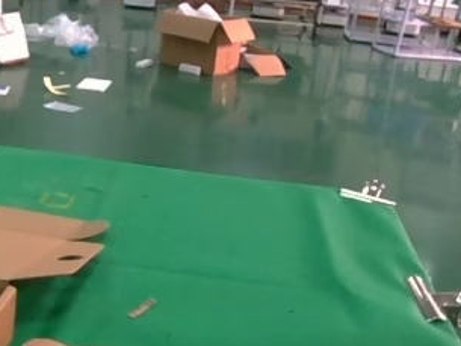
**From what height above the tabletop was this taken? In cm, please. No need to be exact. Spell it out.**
thirty-four centimetres

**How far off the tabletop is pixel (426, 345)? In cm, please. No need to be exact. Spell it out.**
zero centimetres

